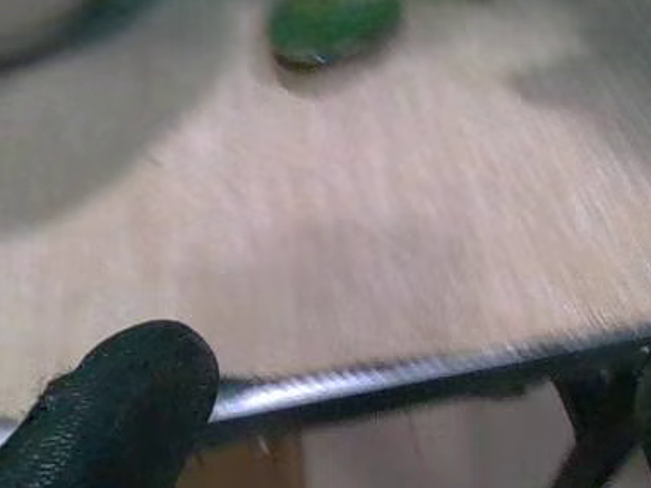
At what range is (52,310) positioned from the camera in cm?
16.9

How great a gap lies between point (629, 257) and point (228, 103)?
0.388 feet

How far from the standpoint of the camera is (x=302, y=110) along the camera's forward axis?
204mm

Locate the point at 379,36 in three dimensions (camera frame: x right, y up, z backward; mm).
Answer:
(17, 64, -220)

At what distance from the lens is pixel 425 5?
0.23m

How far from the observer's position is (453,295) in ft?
0.54

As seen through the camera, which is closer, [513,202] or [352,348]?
[352,348]

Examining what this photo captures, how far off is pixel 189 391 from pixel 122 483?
0.02 m

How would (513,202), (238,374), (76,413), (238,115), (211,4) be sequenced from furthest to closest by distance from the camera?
(211,4) → (238,115) → (513,202) → (238,374) → (76,413)

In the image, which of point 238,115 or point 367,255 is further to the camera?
point 238,115

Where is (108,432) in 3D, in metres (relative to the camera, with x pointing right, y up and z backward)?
(-0.021, -0.019, -0.069)

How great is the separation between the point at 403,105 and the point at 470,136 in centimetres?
2.2

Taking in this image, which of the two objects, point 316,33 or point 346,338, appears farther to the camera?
point 316,33

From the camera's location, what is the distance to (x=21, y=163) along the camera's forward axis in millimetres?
199

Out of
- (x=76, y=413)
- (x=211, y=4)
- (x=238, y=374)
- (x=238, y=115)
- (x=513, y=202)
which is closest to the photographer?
(x=76, y=413)

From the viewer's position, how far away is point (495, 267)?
168 mm

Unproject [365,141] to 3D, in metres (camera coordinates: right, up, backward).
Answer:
(0.011, 0.028, -0.195)

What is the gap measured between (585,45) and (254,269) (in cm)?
12.4

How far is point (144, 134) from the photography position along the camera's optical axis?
0.20m

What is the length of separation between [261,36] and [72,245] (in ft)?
0.30

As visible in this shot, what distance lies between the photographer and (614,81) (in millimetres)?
202

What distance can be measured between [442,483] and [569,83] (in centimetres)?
69.4

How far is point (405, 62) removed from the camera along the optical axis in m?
0.21
